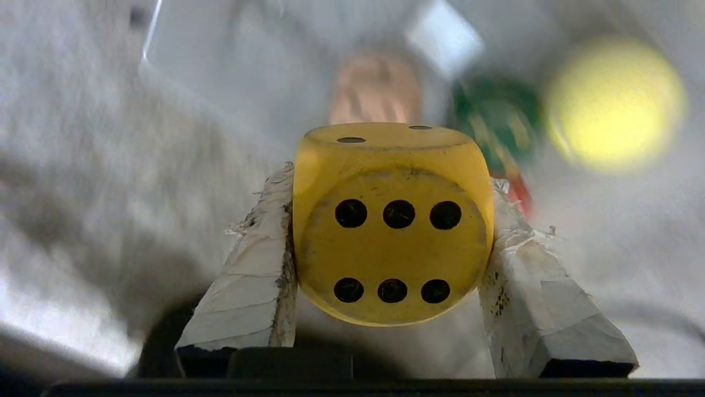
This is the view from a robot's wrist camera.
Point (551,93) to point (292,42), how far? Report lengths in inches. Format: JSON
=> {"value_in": 6.4}
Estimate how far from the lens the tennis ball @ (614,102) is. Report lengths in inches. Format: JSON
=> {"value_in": 6.9}
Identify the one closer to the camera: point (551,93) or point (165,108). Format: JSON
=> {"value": "point (551,93)"}
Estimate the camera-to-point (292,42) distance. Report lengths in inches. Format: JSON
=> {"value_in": 9.3}
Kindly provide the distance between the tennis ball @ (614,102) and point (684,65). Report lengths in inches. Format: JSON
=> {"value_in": 2.2}
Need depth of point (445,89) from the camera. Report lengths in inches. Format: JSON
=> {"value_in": 9.3}
